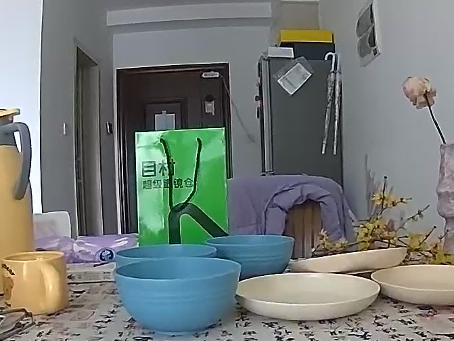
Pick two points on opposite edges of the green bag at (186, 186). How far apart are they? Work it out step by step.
Actual size ≈ 17.0 cm
Opposite edges: (136, 188), (226, 185)
Size in pixels = √((226 − 136)² + (188 − 185)²) = 90 px
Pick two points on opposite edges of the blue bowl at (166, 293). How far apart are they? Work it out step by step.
Actual size ≈ 12.8 cm
Opposite edges: (120, 295), (235, 295)
Size in pixels = 235 − 120 = 115 px
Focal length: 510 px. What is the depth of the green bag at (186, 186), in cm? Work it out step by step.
Depth = focal length × actual size ÷ size in pixels = 510 × 17.0 ÷ 90 = 96.3 cm
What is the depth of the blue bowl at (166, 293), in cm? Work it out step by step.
Depth = focal length × actual size ÷ size in pixels = 510 × 12.8 ÷ 115 = 56.8 cm
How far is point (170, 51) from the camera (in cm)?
513.8
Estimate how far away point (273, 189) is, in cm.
166.0
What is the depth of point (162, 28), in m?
5.084
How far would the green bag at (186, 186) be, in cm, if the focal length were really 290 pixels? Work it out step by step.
Depth = focal length × actual size ÷ size in pixels = 290 × 17.0 ÷ 90 = 54.8 cm
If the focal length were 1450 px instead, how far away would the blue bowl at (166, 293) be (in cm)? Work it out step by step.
Depth = focal length × actual size ÷ size in pixels = 1450 × 12.8 ÷ 115 = 161.4 cm
